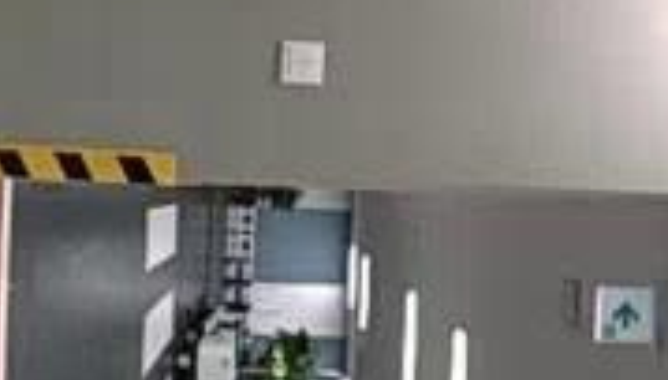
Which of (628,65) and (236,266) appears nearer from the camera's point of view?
(628,65)

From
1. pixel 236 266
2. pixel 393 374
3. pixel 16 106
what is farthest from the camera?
pixel 236 266

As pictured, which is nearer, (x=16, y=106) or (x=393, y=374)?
(x=16, y=106)

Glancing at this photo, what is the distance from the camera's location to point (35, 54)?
2283 millimetres

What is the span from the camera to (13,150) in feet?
7.468

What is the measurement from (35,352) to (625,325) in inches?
102.61

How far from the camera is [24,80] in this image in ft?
7.480

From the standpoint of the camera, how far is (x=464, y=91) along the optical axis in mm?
2361

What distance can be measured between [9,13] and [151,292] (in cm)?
505.2

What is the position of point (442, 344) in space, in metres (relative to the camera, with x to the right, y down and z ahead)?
(0.943, 1.393, 7.401)

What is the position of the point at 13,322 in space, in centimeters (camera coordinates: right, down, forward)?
(-140.5, 58.1, 339.8)

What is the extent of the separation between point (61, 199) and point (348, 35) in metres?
2.327

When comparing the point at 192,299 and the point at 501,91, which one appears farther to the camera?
the point at 192,299

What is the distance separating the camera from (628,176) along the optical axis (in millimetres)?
2384

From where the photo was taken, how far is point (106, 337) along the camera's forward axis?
5.254m

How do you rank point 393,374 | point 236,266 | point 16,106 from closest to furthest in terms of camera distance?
point 16,106 → point 393,374 → point 236,266

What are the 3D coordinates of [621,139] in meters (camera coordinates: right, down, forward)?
(0.804, -0.143, 2.385)

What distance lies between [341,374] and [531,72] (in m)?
11.191

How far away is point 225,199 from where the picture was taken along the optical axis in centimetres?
1366.5

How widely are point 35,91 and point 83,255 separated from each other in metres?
2.479

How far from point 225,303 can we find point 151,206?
6712mm

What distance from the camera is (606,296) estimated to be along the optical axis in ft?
10.904

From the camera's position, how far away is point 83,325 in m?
4.638
